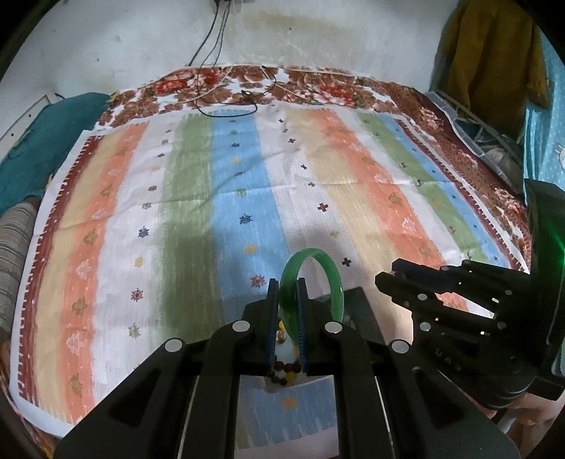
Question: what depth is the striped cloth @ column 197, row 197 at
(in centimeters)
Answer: 38.1 cm

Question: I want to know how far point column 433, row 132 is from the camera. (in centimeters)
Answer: 78.8 cm

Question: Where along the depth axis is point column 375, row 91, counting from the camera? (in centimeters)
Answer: 80.6 cm

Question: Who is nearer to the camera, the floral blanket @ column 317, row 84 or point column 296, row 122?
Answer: Point column 296, row 122

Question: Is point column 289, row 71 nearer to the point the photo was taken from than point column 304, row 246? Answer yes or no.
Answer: No

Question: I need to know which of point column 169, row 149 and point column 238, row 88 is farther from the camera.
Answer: Point column 238, row 88

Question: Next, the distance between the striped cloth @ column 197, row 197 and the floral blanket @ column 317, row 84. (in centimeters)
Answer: 72.9 cm

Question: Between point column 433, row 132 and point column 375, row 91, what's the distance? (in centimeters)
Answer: 33.9 cm

